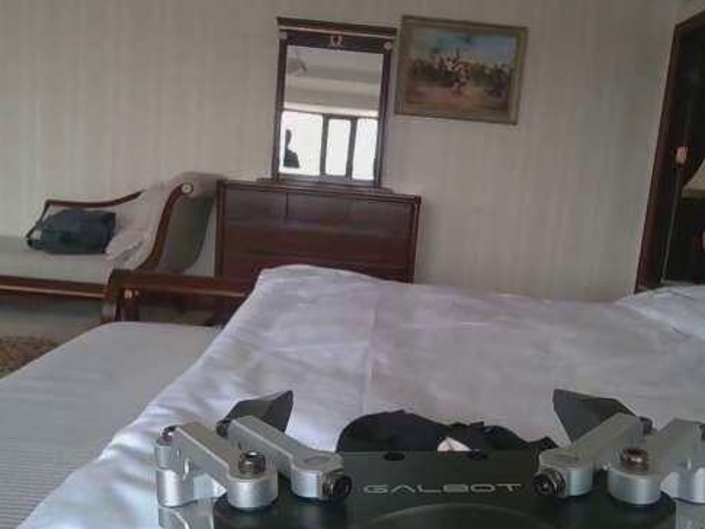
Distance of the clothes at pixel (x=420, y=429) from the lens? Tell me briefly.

The clothes at pixel (x=420, y=429) lies at roughly 0.61 metres from the camera.

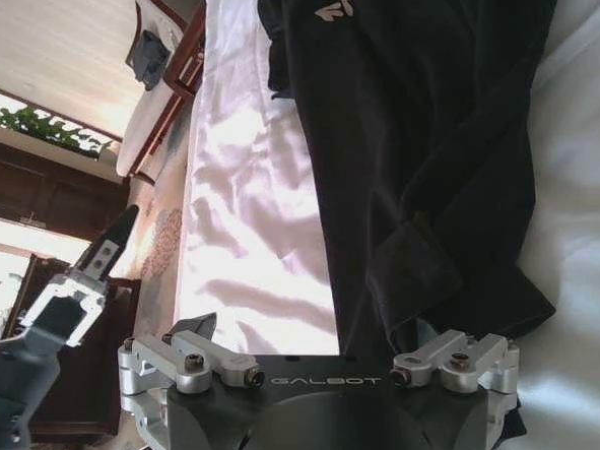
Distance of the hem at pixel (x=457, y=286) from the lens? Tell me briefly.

The hem at pixel (x=457, y=286) lies at roughly 0.21 metres from the camera.

